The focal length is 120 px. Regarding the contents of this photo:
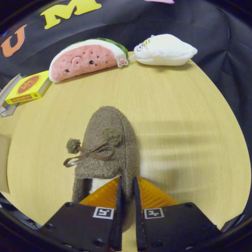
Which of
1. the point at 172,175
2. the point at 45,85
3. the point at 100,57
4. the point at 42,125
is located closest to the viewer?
the point at 172,175

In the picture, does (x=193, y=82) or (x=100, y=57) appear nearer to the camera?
(x=193, y=82)

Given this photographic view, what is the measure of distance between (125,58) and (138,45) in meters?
0.068

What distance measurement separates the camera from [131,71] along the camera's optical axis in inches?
12.86

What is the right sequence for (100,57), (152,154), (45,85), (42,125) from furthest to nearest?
(45,85)
(100,57)
(42,125)
(152,154)

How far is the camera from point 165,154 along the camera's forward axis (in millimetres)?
162

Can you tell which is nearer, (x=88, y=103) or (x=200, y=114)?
(x=200, y=114)

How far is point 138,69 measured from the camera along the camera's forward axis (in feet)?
1.080

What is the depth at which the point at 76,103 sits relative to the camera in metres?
0.277

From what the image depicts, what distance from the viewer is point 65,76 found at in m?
0.341

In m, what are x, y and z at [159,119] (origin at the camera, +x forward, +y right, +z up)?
(0.207, 0.060, 0.015)

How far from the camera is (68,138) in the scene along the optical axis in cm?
21.3

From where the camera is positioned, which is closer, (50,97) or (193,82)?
(193,82)

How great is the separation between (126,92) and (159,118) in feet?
0.369

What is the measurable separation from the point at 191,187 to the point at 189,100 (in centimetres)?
20.0

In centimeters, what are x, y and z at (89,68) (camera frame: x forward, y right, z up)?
(32.8, -12.3, 21.8)

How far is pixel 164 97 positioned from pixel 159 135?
111mm

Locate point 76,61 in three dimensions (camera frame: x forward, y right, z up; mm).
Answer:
(296, -164, 238)

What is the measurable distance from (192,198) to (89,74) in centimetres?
46.3

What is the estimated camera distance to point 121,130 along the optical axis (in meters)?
0.163

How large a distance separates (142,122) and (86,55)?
12.02 inches

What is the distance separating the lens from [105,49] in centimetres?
28.0

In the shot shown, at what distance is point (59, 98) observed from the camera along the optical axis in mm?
314
